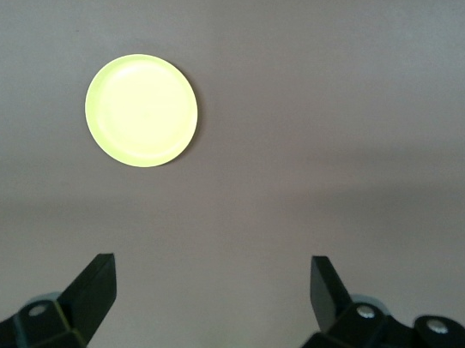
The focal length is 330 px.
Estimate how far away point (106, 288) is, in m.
0.140
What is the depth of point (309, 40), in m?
0.534
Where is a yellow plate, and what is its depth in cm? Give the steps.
Location: (140, 110)
Endpoints: (100, 69), (182, 151)
Size in pixels = sqrt((182 - 100)^2 + (151 - 69)^2) = 116 px
Physical size ≈ 18.8 cm
Depth = focal length * physical size / size in pixels = 330 * 18.8 / 116 = 53.5 cm
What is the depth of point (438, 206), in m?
0.570
